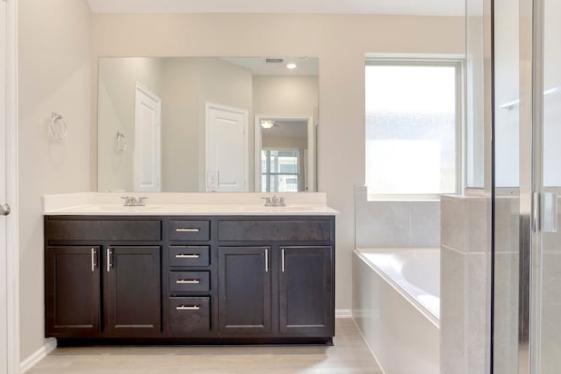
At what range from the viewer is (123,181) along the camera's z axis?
9.19 feet

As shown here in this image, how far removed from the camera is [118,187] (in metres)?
2.80

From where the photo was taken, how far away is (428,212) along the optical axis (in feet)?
9.34

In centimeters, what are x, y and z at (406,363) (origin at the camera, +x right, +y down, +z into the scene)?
(59, 83, 165)

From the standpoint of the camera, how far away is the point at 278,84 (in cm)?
282

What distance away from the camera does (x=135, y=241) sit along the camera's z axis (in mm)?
2245

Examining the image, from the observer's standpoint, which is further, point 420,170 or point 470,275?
point 420,170

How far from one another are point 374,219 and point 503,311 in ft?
6.09

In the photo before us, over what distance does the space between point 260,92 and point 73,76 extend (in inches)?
53.7

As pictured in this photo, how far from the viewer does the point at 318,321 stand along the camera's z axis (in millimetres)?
2233

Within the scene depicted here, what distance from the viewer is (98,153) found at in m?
2.80

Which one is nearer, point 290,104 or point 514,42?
point 514,42

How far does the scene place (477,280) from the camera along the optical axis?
1.03 metres

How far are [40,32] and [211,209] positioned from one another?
1523mm

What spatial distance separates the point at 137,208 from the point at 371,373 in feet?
6.16

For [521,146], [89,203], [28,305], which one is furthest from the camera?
[89,203]

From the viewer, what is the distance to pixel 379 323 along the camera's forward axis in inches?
81.7

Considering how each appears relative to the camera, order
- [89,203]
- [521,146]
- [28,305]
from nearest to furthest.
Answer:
[521,146] < [28,305] < [89,203]

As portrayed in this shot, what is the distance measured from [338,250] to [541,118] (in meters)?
2.04

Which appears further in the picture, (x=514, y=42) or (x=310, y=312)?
(x=310, y=312)

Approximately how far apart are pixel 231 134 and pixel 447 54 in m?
1.87

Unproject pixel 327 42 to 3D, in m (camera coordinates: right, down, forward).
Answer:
(0.37, -1.15, 2.81)

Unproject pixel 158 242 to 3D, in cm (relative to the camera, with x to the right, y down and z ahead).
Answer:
(-78, 36, 225)
